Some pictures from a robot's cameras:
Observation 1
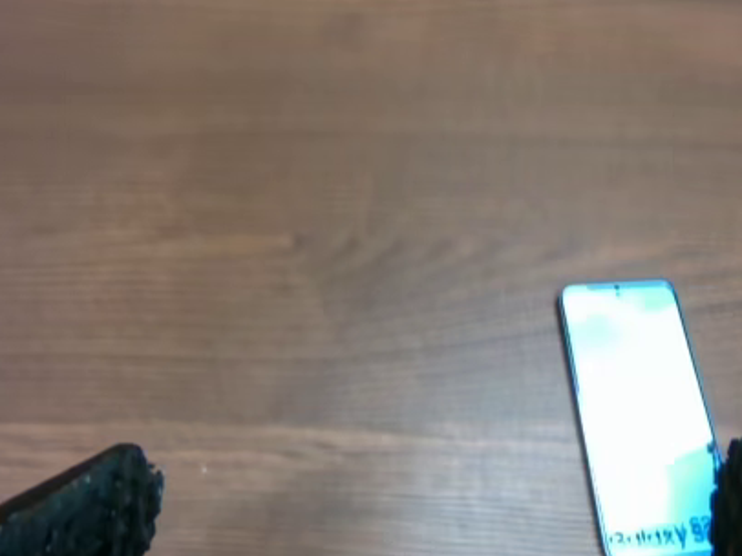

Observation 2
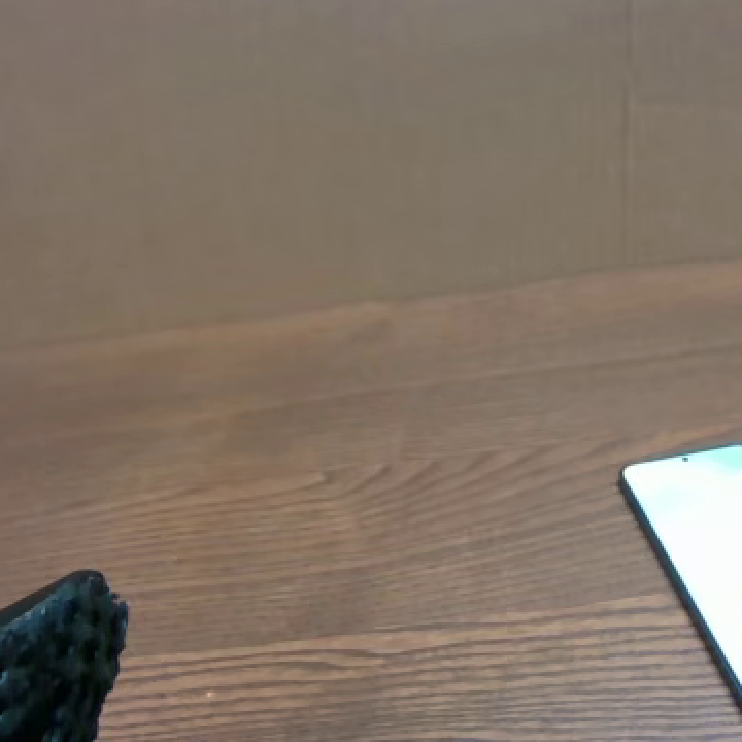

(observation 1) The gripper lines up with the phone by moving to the right.
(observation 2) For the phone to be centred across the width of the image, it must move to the left.
